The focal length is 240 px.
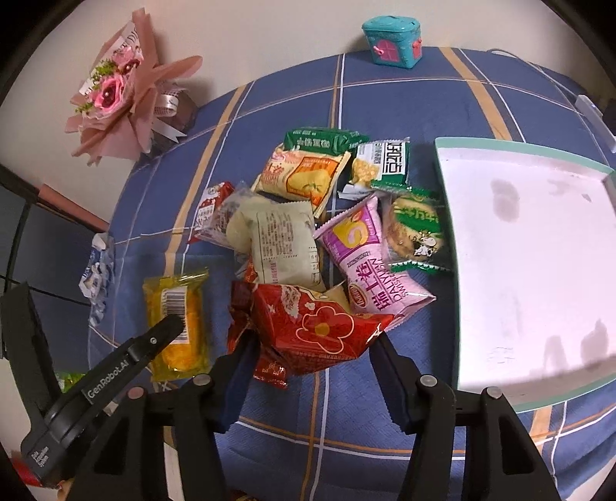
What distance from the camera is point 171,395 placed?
0.215ft

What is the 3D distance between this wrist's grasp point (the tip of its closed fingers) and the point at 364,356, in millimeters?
64

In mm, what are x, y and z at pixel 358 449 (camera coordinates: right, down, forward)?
(37, 144, 148)

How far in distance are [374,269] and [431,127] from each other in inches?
7.38

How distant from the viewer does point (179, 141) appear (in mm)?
407

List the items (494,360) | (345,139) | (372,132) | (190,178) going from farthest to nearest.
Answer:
(190,178), (372,132), (345,139), (494,360)

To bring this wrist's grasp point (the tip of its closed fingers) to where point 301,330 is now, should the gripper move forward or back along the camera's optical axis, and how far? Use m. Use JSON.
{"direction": "back", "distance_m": 0.036}

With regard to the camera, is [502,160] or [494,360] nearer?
[494,360]

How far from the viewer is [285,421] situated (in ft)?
0.58

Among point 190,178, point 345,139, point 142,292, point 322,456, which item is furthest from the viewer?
point 190,178

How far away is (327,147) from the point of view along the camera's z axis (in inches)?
8.10

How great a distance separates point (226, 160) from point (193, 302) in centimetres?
22.5

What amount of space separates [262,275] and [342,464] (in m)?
0.17

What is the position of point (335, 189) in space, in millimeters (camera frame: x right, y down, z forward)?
(23, -80, 223)

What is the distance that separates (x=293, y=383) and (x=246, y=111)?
413 mm

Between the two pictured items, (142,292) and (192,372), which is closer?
(192,372)

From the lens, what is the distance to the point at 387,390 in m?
0.08

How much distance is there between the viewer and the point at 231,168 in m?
0.29

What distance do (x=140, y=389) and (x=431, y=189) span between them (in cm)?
24.0

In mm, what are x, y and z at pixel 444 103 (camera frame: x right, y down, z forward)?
(162, -204, 202)

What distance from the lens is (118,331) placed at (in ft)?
1.02

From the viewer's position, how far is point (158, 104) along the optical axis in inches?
11.07

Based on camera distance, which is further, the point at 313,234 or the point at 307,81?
the point at 307,81

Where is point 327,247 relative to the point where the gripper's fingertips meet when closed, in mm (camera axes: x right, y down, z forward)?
(11, -55, 53)

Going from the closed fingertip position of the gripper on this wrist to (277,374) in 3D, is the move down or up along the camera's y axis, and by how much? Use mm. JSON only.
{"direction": "down", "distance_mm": 49}

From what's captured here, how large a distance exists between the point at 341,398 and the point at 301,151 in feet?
0.75

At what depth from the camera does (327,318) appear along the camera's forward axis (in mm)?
97
